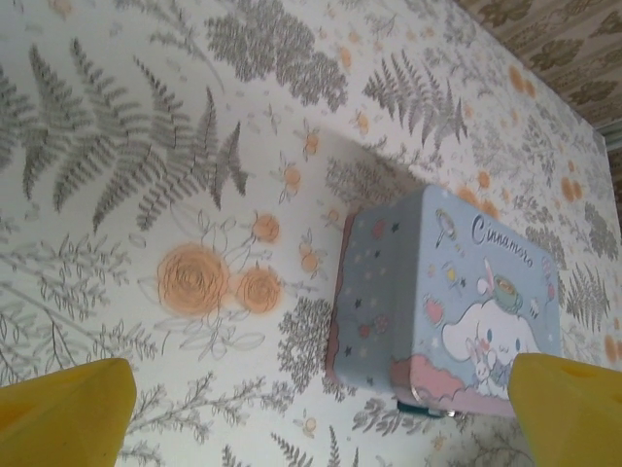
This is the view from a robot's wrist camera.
The tin has a depth from the camera of 22.1 cm.
The real-world width of the tin is close to 12.8 cm.
